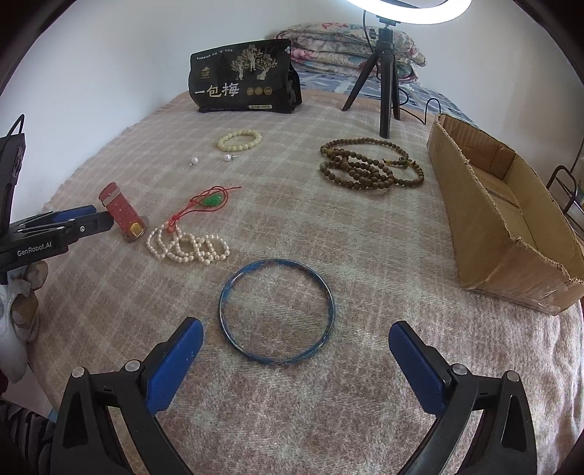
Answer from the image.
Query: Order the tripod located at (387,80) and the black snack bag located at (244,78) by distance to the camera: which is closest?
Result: The tripod is closer to the camera.
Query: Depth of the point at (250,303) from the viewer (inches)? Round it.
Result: Depth: 5 inches.
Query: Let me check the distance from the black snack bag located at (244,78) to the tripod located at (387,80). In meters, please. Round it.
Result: Approximately 0.26 meters.
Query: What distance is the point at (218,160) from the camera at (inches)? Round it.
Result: Estimated at 9 inches.
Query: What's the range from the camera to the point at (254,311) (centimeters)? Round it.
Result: Roughly 13 centimeters from the viewpoint.
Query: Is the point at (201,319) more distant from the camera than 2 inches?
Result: Yes
